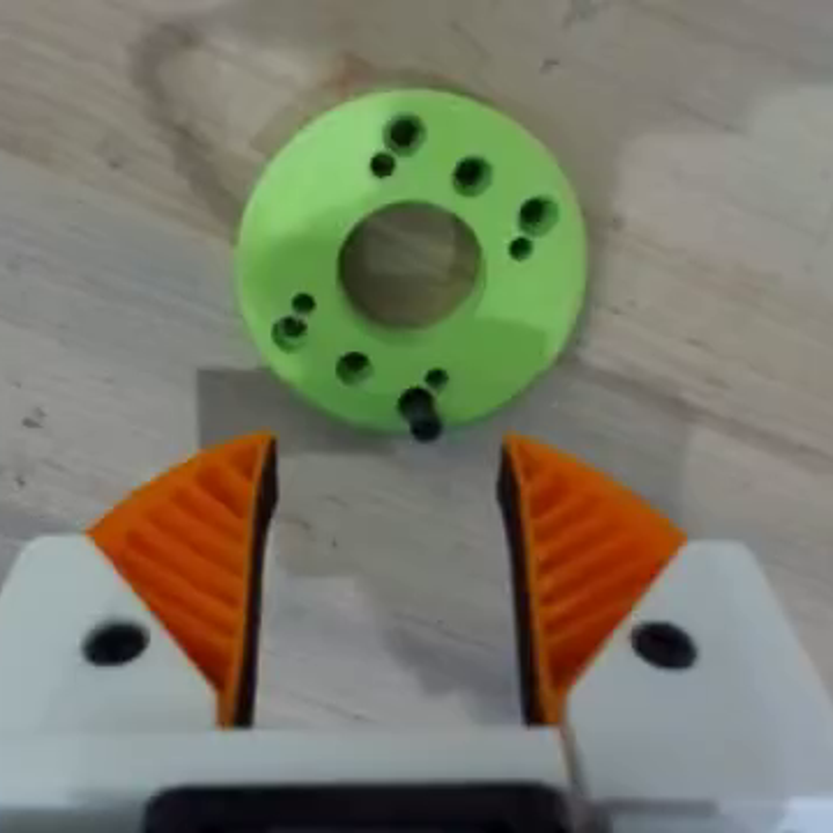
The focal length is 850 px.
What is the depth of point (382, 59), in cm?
21.3
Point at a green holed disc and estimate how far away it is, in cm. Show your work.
Pixel: (408, 146)
Edge pixels: (289, 383), (533, 139)
Apparent size = √((533 - 289)² + (383 - 139)²) = 345 px
Real size ≈ 8.7 cm
Distance from the camera = focal length · real size / apparent size = 850 · 8.7 / 345 = 21.4 cm
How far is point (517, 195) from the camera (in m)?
0.21
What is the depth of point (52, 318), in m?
0.24
